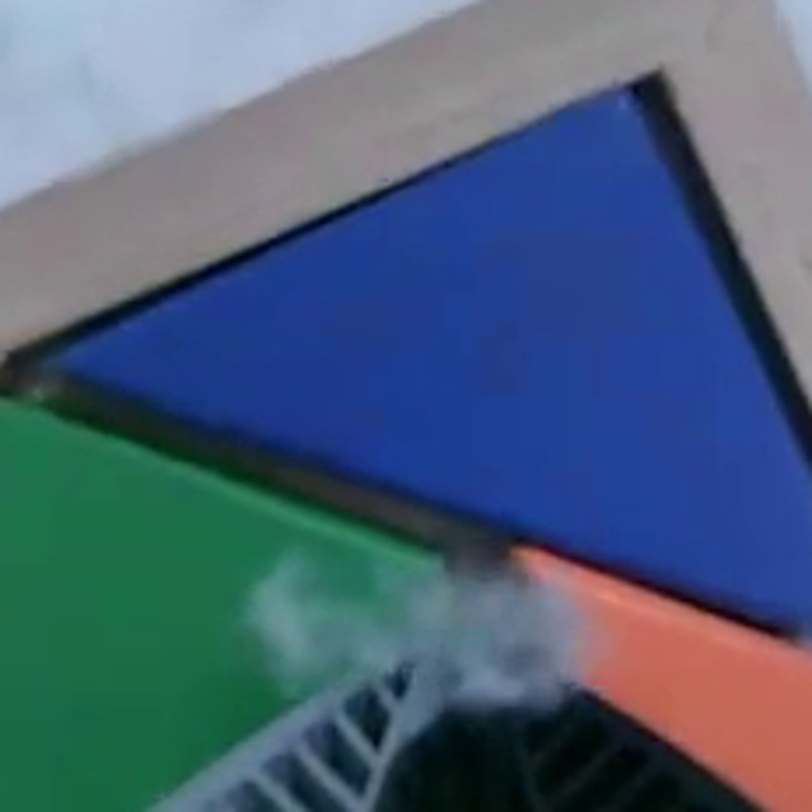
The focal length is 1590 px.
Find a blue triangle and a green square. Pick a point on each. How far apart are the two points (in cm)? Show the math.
Blue triangle: at (512, 344), depth: about 10.7 cm
Green square: at (78, 659), depth: about 10.7 cm
Offset in the image plane: about 3.6 cm
Depth offset = 10.7 - 10.7 = 0.0 cm
Straight-line distance = sqrt(offset in the image plane^2 + depth offset^2) = sqrt(3.6^2 + 0.0^2) = 3.6 cm
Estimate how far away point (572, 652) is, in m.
0.109
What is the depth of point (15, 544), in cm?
10.6
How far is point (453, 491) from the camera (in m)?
0.107
